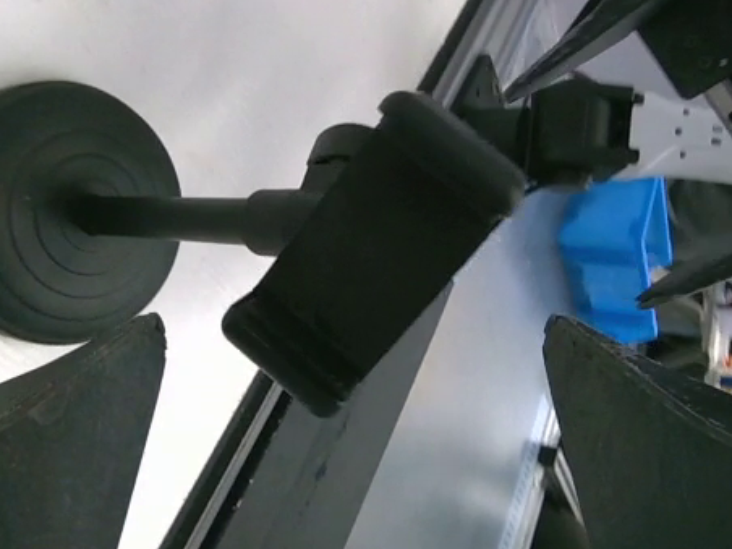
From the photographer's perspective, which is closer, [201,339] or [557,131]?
[201,339]

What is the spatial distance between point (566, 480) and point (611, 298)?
0.264 m

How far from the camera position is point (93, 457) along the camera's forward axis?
0.359 feet

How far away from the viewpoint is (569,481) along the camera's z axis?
2.999 feet

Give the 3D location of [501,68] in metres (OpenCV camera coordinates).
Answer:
(0.142, -0.217, 0.664)

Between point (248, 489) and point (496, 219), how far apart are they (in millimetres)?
301

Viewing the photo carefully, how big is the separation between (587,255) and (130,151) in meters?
0.697

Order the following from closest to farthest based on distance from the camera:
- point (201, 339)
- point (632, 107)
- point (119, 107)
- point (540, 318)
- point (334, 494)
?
point (119, 107)
point (201, 339)
point (334, 494)
point (632, 107)
point (540, 318)

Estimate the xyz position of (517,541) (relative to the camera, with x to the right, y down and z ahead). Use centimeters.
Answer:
(18.8, 33.2, 79.8)

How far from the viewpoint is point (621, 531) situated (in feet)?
0.352

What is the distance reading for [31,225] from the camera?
24.9cm

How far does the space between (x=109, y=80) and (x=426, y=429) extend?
1.338 ft

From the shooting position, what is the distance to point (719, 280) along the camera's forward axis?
22.7cm

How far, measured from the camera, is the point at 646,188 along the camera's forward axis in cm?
84.2

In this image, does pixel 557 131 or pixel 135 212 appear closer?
pixel 135 212

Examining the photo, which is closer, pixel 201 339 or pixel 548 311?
pixel 201 339

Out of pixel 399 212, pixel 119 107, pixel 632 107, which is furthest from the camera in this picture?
pixel 632 107

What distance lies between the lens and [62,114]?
25.8 cm

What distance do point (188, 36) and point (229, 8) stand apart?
0.118 ft

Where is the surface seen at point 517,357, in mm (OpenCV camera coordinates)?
(182, 99, 771)

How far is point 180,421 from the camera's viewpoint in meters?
0.338

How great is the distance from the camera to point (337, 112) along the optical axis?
0.432 meters

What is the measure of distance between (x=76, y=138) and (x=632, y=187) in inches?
30.15
